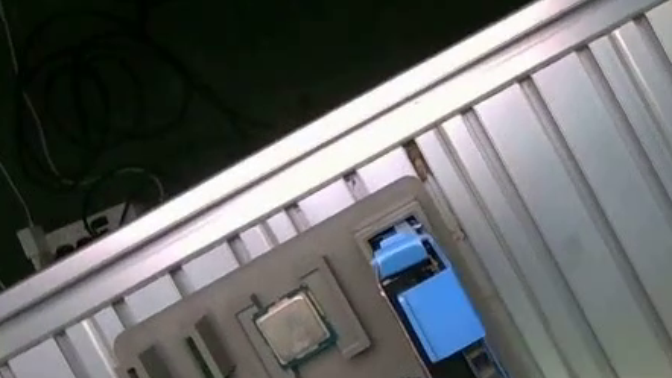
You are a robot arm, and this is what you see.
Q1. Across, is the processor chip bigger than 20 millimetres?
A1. Yes.

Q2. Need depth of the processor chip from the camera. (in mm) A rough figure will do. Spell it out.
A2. Three hundred forty millimetres.

